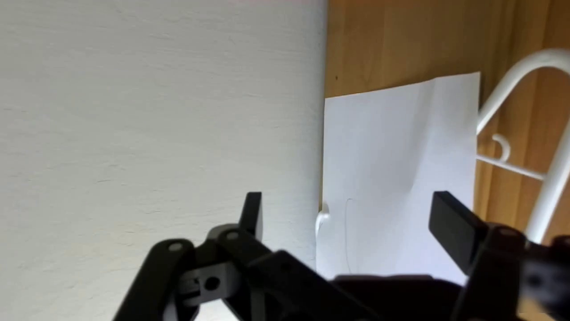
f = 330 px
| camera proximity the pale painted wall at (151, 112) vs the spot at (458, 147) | The spot at (458, 147) |
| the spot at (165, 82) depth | 35.3 centimeters |
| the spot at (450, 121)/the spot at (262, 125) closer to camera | The spot at (450, 121) |
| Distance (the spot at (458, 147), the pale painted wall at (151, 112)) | 30.1 centimeters |
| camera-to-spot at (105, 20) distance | 32.6 centimeters |
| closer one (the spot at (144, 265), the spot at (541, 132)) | The spot at (144, 265) |
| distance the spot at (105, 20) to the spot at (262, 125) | 19.2 centimeters |
